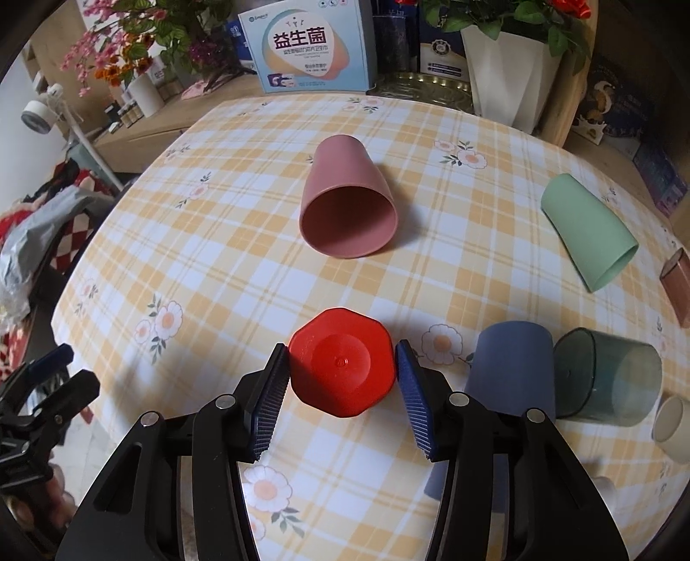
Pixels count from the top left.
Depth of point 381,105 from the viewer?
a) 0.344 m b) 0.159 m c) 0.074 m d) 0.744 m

a

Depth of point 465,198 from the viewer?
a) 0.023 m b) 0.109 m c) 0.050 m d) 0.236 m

d

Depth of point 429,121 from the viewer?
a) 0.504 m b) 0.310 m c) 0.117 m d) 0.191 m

b

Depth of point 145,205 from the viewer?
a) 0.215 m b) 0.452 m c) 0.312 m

c

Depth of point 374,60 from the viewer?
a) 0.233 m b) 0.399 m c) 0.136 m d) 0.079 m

b

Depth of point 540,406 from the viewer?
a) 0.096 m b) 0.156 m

a

